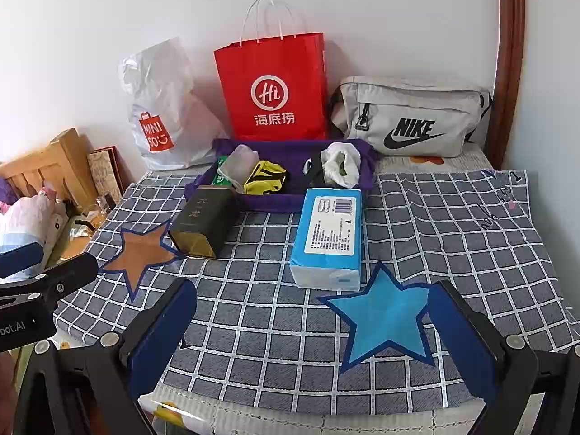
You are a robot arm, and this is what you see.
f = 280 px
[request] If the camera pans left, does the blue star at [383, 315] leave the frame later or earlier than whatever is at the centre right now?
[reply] earlier
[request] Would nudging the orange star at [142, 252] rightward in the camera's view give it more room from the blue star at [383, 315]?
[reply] no
